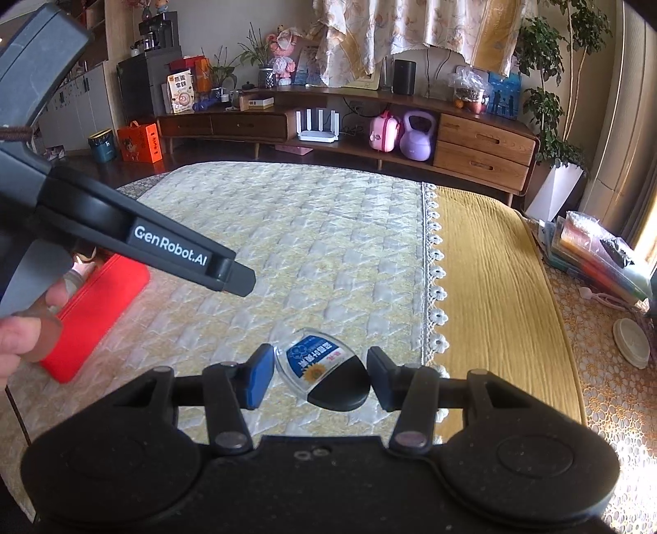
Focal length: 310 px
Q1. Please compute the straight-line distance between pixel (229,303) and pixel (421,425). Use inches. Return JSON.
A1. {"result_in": 10.7}

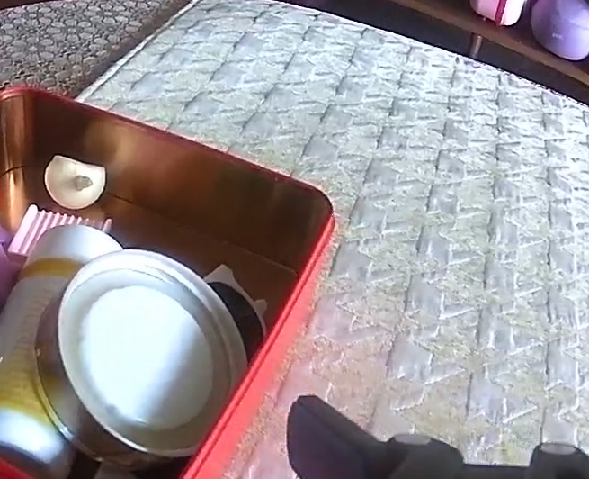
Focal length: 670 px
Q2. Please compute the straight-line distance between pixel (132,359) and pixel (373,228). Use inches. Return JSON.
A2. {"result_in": 8.0}

